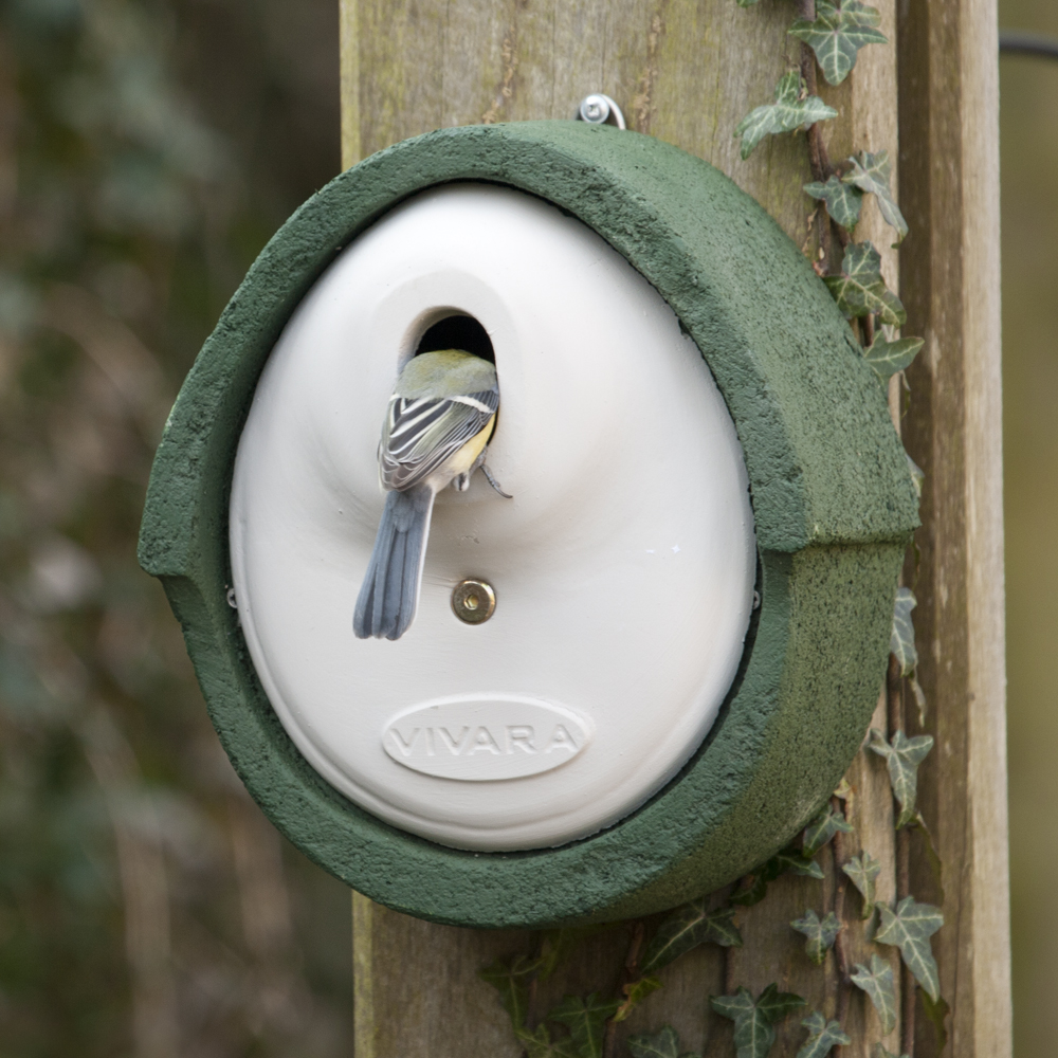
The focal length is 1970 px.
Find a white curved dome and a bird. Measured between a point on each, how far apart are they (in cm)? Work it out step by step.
White curved dome: pixel (548, 554), depth ~ 69.4 cm
Bird: pixel (418, 472), depth ~ 66.2 cm
Offset in the image plane ~ 5.2 cm
Depth offset = 69.4 - 66.2 = 3.2 cm
Distance = sqrt(offset in the image plane**2 + depth offset**2) = sqrt(5.2**2 + 3.2**2) = 6.1 cm
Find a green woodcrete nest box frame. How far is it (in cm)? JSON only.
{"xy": [597, 547], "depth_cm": 69.0}
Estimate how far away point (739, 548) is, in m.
0.685
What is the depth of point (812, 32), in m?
0.751
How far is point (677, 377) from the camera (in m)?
0.687
